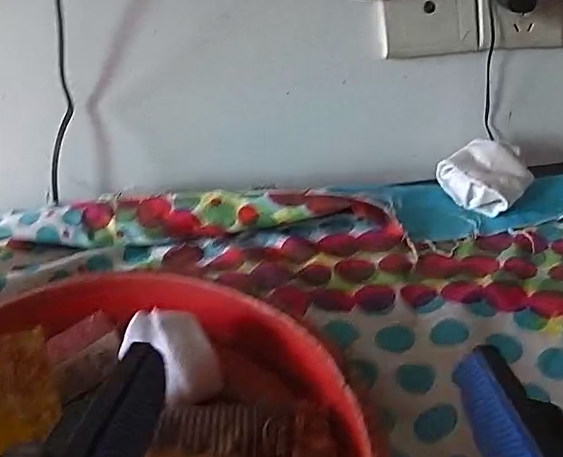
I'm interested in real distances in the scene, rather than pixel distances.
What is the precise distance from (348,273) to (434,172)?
167 mm

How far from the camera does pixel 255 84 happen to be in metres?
0.44

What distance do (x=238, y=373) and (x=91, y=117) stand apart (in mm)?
285

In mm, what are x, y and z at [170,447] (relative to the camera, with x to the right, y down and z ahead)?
(-48, 94, 210)

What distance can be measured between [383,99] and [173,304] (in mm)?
254

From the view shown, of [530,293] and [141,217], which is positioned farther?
[141,217]

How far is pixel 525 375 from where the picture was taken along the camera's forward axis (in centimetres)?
26.6

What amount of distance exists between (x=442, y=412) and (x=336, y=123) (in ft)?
0.92

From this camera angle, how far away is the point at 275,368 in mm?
305

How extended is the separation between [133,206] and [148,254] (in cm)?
4.4

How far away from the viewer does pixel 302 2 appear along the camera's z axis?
0.41m

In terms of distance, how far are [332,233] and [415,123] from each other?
13.2 centimetres

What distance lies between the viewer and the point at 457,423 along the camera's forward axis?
24.9 cm

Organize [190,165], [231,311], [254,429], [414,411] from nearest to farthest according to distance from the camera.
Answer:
1. [254,429]
2. [414,411]
3. [231,311]
4. [190,165]

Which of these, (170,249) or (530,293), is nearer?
(530,293)

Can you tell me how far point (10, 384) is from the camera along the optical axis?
0.25 meters

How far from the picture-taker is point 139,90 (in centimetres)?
44.6

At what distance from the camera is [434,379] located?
0.909ft

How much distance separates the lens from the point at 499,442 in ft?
0.28

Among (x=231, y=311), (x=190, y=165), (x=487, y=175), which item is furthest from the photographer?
(x=190, y=165)

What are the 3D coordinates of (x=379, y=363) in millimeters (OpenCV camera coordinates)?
(56, 79, 296)

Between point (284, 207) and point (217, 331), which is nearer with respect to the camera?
point (217, 331)

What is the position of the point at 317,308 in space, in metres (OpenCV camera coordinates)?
(0.024, 0.053, 0.349)
